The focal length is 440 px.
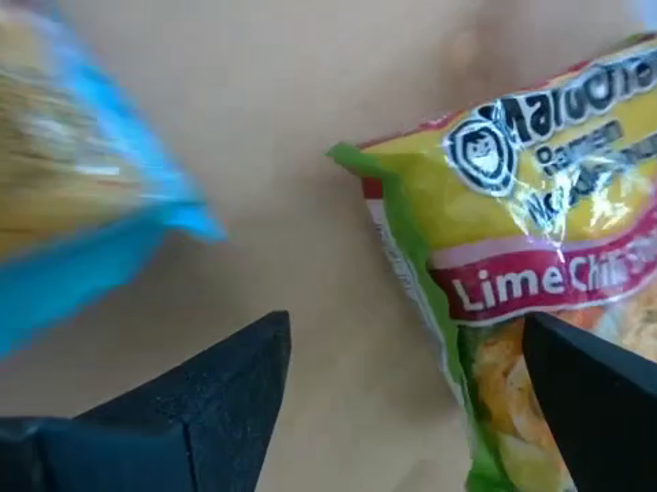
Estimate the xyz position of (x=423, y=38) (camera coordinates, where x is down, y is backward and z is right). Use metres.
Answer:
(-0.062, -0.130, 0.029)

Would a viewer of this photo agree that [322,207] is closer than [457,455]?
Yes

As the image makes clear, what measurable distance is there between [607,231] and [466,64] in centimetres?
6.6

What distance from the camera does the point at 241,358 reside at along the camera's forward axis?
0.260 ft

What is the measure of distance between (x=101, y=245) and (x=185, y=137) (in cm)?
3.7

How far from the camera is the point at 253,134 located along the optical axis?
0.377 feet

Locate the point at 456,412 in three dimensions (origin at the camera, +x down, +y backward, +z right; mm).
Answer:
(56, -146, 44)

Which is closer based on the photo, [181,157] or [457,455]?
[181,157]

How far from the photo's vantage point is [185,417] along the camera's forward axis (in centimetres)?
6.1

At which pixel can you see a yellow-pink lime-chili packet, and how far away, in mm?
(565, 260), 114 mm

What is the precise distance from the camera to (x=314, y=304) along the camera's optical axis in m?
0.12

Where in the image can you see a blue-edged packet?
(17, 205)

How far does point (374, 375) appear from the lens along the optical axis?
133 mm

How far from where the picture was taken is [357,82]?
0.12 metres

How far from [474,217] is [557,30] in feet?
0.30

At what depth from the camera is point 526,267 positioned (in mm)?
108

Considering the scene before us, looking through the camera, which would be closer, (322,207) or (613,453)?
(613,453)

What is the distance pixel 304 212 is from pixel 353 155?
2.2cm

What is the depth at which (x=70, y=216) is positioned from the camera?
0.08 metres
